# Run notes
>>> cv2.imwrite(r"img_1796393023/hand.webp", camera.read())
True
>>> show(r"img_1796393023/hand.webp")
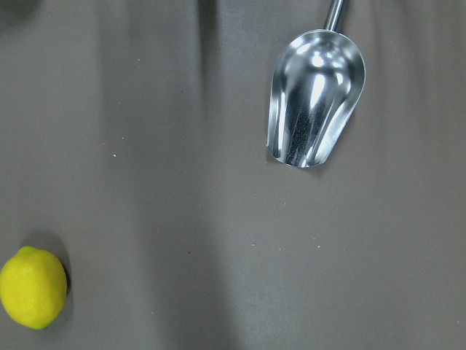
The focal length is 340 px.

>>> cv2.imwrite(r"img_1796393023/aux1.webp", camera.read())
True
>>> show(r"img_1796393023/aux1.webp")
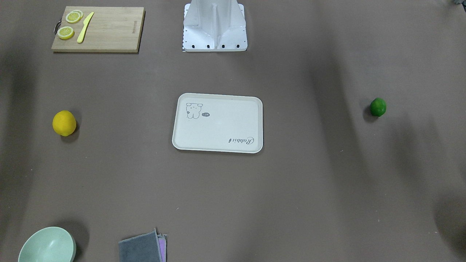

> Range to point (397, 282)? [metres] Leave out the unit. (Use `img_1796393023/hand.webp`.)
0.400
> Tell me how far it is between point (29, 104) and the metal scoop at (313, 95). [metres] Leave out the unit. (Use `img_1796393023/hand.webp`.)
0.340
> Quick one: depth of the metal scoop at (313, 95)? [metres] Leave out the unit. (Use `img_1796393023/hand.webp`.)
0.374
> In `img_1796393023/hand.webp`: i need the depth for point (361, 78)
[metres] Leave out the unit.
0.362
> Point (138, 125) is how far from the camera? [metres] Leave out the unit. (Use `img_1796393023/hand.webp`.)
0.409
